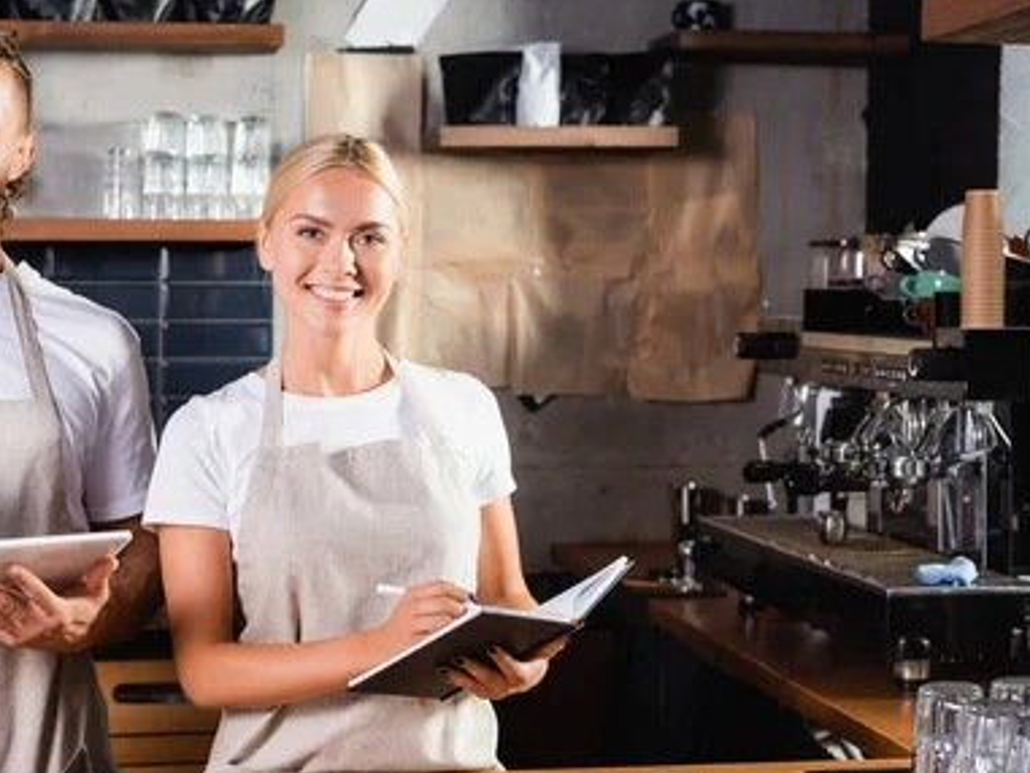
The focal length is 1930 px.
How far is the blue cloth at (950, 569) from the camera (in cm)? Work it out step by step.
Edges: (914, 571), (979, 571)
Physical span ≈ 11.6 cm
Apparent span = 979 - 914 = 65 px
Depth = focal length * physical span / apparent span = 1930 * 11.6 / 65 = 344.4 cm
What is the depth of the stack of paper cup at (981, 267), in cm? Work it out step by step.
Edges: (982, 188), (981, 328)
Physical span ≈ 25.1 cm
Apparent span = sqrt((982 - 981)^2 + (328 - 188)^2) = 140 px
Depth = focal length * physical span / apparent span = 1930 * 25.1 / 140 = 346.0 cm
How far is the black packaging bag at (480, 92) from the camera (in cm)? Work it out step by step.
Edges: (441, 85), (518, 85)
Physical span ≈ 21.8 cm
Apparent span = 518 - 441 = 77 px
Depth = focal length * physical span / apparent span = 1930 * 21.8 / 77 = 546.4 cm
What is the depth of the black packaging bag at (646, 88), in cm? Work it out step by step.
Edges: (607, 84), (679, 84)
Physical span ≈ 20.6 cm
Apparent span = 679 - 607 = 72 px
Depth = focal length * physical span / apparent span = 1930 * 20.6 / 72 = 552.2 cm
